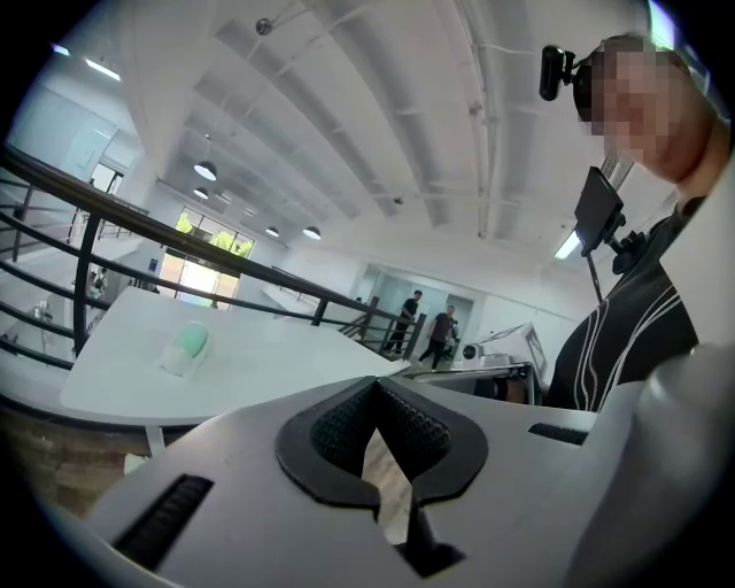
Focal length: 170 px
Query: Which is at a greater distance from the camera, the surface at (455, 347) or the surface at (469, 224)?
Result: the surface at (455, 347)
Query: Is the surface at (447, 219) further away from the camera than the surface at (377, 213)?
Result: no
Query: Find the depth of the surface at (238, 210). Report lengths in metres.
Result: 4.81 m
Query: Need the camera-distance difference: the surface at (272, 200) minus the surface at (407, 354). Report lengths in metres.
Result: 1.44 m
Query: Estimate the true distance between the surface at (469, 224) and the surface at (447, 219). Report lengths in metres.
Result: 0.57 m
